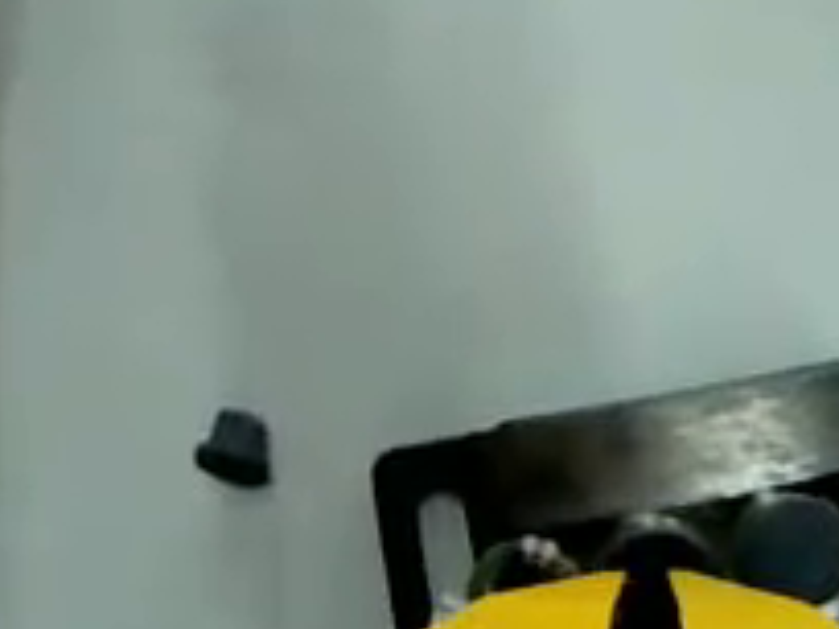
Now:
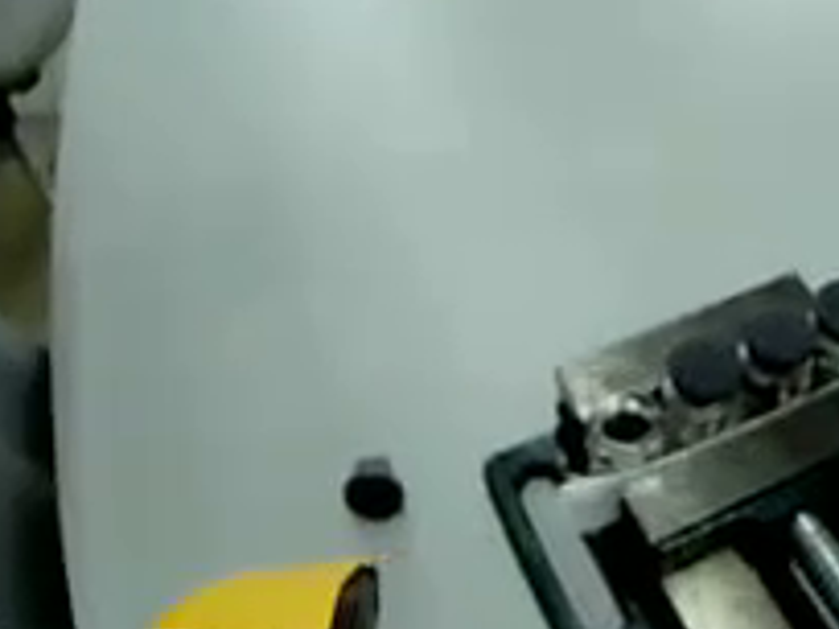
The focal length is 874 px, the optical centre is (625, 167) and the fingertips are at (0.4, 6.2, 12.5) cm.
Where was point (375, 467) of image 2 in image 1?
[244, 427]
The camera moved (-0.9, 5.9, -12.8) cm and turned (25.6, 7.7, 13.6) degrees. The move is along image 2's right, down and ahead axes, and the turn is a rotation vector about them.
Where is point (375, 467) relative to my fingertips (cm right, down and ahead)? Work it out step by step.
In image 1: (244, 427)
Lens distortion: large, but it mostly cancels out here
With the camera's turn undone = (244, 427) rotated by (-25.6, -7.7, -13.6) degrees = (95, 1162)
Shift in y = 1162 − 467 = 695 px
Pixels from centre = 1162 − 167 = 995 px
Depth = (focal length × move down − pixels from centre × move ahead) / shift = (874 × 5.9 − 995 × (-12.8)) / 695 = (5156.6 − (-12736)) / 695 = 17892.6 / 695 = 25.7 cm
Right of the camera ≈ -7.9 cm
Down from the camera ≈ 9.5 cm
From the fingertips = (right, down, depth) − fingertips = (-7.9, 9.5, 25.7) − (0.4, 6.2, 12.5) = (-8.3, 3.3, 13.2) cm
Between the fingers? no
